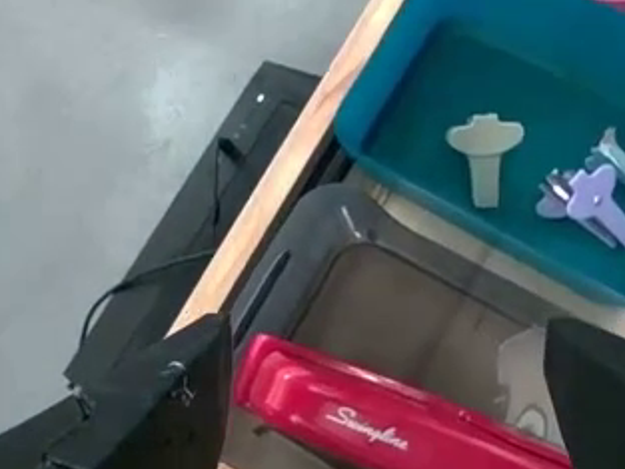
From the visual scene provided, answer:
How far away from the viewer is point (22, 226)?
1411 mm

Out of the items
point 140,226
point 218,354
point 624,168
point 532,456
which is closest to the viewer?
point 218,354

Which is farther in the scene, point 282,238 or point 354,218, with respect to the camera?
point 354,218

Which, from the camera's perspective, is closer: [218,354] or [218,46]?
[218,354]

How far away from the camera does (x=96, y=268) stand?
4.452ft

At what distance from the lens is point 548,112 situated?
36.8 cm

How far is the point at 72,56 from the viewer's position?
58.36 inches

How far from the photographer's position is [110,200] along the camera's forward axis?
1.385m

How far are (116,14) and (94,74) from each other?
0.493 ft

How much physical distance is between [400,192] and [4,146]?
134.2 cm

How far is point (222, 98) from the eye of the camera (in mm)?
1389

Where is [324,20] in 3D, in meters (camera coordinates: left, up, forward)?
(-0.027, 0.456, 1.385)

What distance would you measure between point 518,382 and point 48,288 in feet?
4.010

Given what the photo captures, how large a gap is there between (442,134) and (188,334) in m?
0.302

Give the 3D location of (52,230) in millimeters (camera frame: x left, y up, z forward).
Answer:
(553, 8, 1395)

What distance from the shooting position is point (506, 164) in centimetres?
36.6

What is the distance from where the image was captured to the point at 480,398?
0.342m
